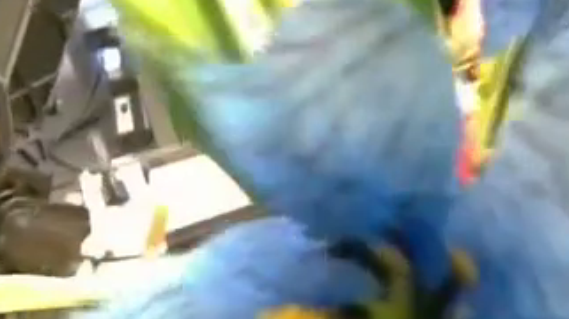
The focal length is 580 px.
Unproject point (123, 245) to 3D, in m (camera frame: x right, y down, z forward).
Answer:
(-0.125, 0.069, 0.489)

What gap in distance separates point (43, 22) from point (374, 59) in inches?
14.24

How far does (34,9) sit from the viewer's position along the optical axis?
38.3 cm

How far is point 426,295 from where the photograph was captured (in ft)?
0.25

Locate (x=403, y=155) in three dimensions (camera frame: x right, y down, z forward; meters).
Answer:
(0.015, -0.001, 0.071)

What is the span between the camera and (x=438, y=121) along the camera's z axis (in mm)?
71

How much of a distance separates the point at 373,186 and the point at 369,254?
0.035ft

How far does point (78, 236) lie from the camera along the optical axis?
410mm

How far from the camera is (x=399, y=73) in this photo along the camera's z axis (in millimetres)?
71

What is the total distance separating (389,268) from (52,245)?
359mm

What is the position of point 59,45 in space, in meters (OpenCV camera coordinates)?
(-0.141, -0.073, 0.403)

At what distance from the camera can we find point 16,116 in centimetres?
38.7

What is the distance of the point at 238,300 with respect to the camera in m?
0.08

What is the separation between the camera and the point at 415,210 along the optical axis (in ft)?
0.24

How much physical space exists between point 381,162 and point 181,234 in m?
0.44

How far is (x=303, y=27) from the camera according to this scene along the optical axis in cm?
7.3

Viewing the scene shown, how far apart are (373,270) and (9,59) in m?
0.35
